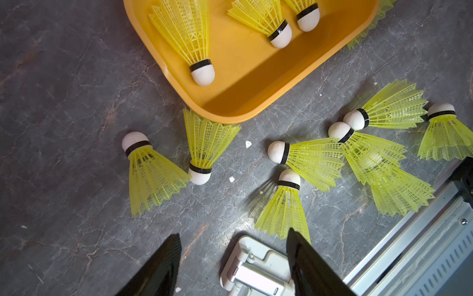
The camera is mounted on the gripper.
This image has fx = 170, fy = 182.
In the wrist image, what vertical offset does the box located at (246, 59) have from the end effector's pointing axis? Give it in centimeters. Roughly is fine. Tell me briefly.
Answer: Around 9cm up, I think.
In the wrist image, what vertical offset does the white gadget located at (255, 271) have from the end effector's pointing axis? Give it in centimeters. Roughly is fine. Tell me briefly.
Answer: Around 13cm down, I think.
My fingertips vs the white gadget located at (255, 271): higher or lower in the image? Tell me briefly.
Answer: In the image, the fingertips appear higher than the white gadget located at (255, 271).
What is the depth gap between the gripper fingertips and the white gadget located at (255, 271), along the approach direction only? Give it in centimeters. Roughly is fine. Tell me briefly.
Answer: Roughly 5cm ahead of the tips.
